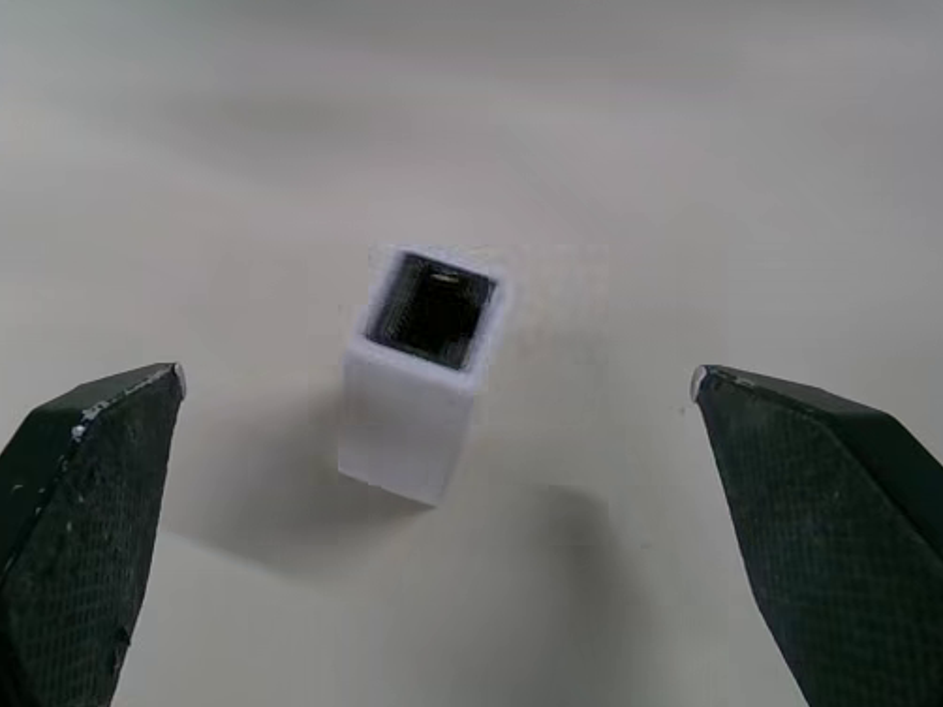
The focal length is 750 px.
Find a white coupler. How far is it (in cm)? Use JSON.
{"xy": [419, 375], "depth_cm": 8.7}
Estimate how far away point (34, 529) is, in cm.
6.1
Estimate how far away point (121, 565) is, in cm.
7.7
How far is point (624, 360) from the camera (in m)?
0.13
